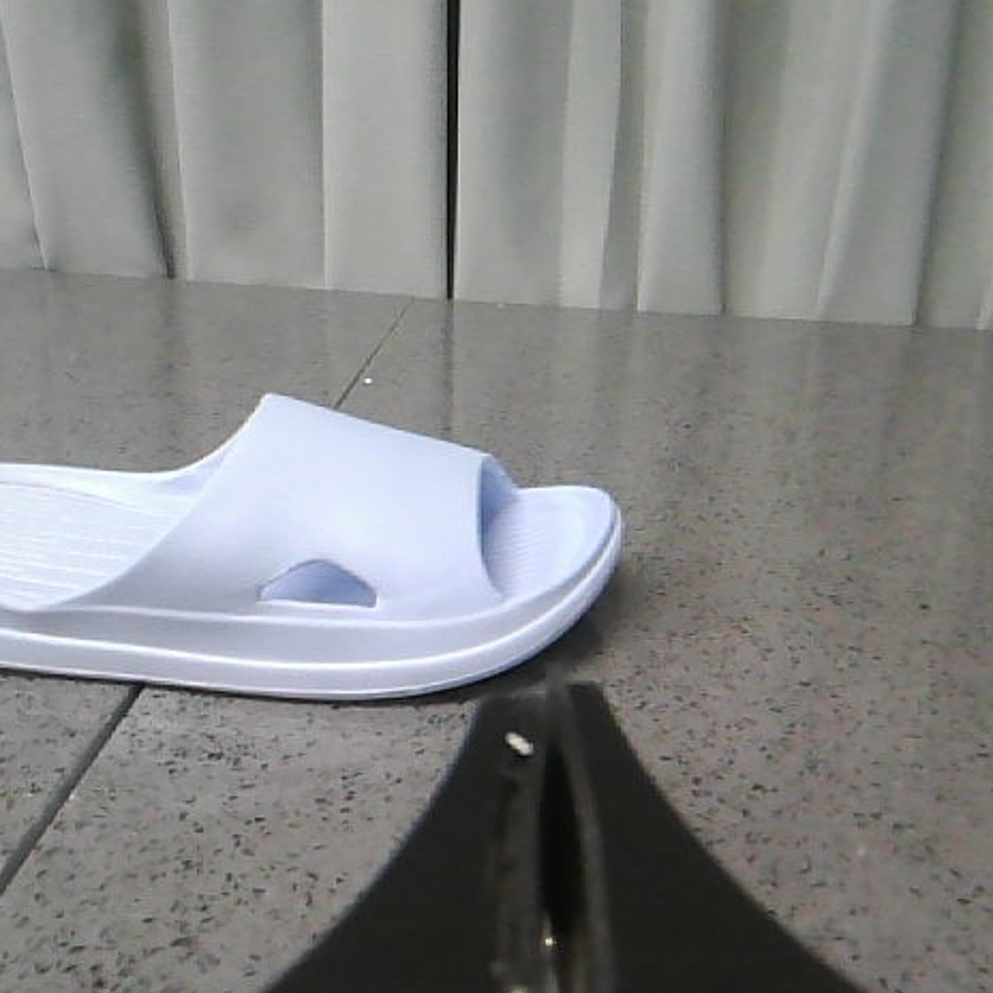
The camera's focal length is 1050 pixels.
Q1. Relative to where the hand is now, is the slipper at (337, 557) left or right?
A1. Left

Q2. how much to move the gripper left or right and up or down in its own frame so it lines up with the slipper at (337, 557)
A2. Left by 2.2 inches, then down by 1.9 inches

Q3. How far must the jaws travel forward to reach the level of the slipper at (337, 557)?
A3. Approximately 6.4 inches

